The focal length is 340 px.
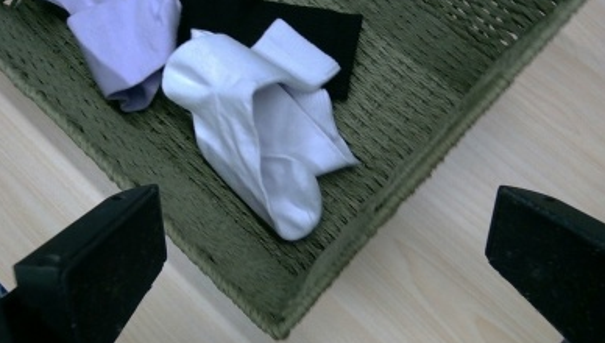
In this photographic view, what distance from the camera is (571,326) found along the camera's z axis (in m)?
0.071

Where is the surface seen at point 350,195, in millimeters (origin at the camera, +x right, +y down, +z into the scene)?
(39, 20, 281)

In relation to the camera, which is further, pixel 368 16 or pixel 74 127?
pixel 368 16

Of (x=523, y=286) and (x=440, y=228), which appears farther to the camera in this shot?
(x=440, y=228)

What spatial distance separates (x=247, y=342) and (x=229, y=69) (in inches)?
8.41

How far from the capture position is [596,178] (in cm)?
27.8

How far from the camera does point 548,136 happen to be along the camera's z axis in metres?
0.284

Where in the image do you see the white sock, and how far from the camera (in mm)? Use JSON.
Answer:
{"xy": [267, 145], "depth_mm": 259}

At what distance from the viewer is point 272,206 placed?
25.6 centimetres

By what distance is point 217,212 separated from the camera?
0.264m

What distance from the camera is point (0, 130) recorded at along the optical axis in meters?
0.311

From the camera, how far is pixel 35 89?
183mm

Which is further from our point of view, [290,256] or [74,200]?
[74,200]

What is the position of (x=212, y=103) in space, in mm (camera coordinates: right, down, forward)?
(-65, -49, 244)

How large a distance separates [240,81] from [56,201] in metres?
0.212

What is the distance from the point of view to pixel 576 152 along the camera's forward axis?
28.2 centimetres

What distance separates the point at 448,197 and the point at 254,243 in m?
0.163

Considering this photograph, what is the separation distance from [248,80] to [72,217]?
0.209m
